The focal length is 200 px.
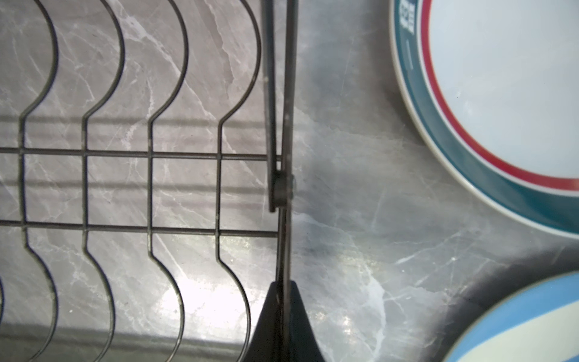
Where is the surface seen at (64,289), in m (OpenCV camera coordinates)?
(-0.144, 0.071, 0.134)

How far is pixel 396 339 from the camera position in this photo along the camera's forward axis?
0.404 ft

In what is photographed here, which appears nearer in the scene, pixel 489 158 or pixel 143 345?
pixel 489 158

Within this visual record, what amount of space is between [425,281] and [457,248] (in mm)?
26

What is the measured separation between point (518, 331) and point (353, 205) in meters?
0.110

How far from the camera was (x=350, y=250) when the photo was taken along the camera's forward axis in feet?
0.401

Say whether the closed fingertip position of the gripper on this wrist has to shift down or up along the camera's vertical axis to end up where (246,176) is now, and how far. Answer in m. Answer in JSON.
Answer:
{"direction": "up", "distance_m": 0.050}

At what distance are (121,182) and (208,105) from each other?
2.83 inches

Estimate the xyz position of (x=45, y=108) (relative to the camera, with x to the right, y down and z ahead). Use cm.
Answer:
(-15.1, -4.0, 13.0)

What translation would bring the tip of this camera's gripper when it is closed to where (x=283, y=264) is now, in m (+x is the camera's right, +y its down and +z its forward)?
(0.001, 0.000, 0.029)

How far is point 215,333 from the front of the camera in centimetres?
12.9

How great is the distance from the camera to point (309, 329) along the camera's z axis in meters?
0.065

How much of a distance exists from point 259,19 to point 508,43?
0.443 feet

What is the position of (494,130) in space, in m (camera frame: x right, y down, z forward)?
(0.114, -0.023, 0.109)

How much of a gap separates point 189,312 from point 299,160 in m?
0.114

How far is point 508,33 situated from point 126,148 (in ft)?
0.738

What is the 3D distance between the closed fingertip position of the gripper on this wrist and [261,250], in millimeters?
33

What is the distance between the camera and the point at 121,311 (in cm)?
13.2

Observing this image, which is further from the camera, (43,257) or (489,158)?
(43,257)

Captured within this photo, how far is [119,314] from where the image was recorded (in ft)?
0.435

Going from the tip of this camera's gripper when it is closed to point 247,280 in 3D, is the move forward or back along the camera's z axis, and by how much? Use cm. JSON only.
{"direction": "forward", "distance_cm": 3.2}

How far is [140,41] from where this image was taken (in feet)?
0.406

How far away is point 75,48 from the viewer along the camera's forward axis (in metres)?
0.127

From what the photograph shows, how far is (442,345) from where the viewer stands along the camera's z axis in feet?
0.400

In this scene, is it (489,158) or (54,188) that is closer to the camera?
(489,158)
